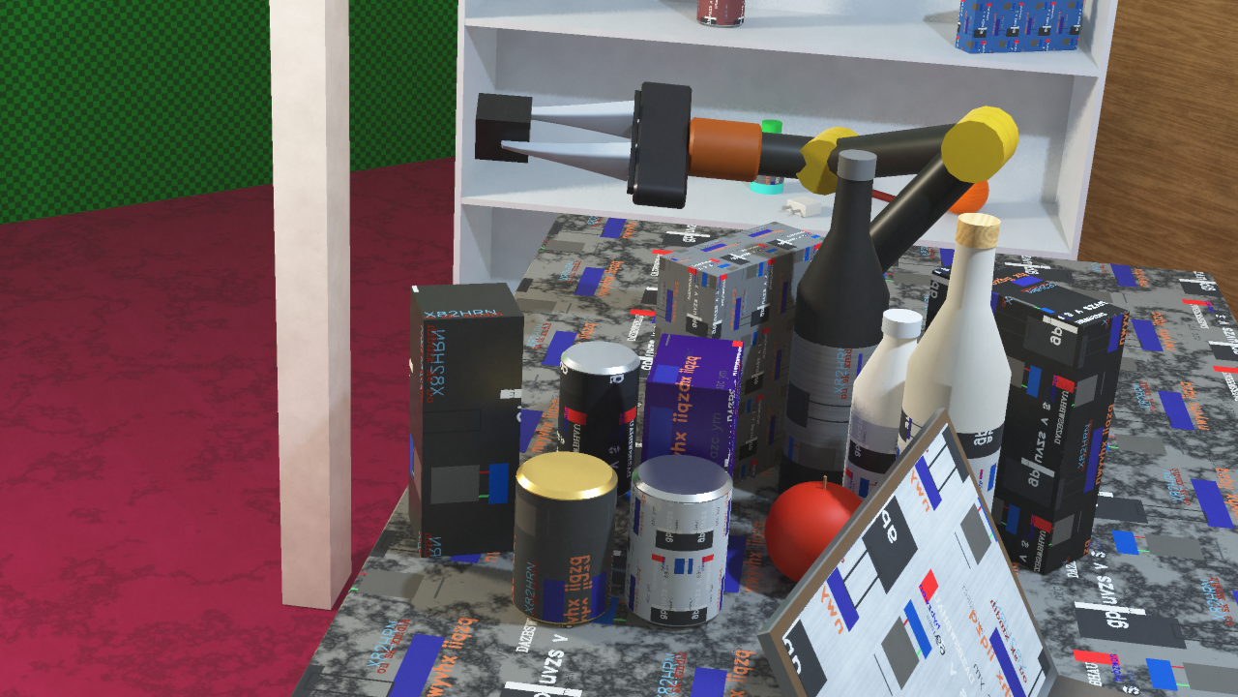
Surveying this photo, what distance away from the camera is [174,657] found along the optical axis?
110.32 inches

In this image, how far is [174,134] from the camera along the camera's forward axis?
489.2cm

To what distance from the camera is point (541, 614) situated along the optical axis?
129.7 cm

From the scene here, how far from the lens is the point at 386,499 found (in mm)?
3342

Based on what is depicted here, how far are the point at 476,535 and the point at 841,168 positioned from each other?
16.10 inches

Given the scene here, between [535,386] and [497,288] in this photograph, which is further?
[535,386]

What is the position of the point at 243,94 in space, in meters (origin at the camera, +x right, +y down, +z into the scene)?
(-1.054, -0.712, 4.979)

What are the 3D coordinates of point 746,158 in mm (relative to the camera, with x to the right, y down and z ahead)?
(120, -179, 1668)

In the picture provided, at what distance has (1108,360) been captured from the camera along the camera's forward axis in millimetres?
1370

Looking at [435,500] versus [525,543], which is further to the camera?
[435,500]

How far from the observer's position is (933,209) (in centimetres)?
152.4

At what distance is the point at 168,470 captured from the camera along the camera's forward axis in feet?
11.16

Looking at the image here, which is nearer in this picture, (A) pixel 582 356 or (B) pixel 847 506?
(B) pixel 847 506

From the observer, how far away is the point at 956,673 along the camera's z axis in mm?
1115

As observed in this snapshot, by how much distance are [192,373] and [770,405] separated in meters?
2.53

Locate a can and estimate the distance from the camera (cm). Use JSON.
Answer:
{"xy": [600, 405], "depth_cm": 145.1}

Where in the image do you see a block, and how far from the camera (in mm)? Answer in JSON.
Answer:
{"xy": [502, 126], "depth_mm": 1664}

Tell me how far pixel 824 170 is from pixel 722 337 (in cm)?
28.9

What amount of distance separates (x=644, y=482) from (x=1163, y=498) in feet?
1.75
